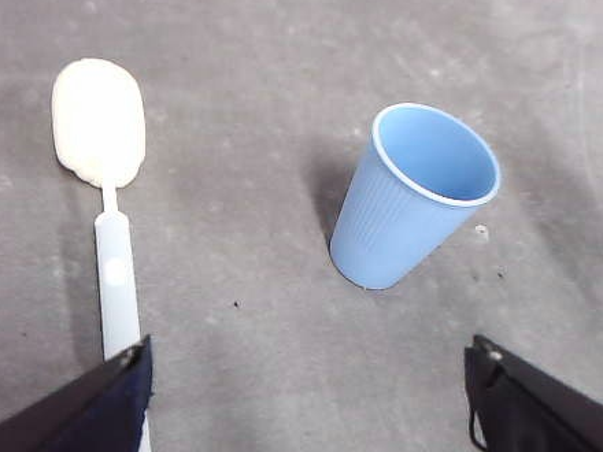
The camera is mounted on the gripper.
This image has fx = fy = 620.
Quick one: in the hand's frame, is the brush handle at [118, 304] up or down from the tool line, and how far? 3.1 in down
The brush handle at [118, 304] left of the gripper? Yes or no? Yes
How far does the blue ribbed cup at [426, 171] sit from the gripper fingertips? 11.8 in
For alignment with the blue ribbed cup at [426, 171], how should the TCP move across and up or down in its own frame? 3.1 in right and 1.4 in down
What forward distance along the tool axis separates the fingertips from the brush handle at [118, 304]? 7.1 in
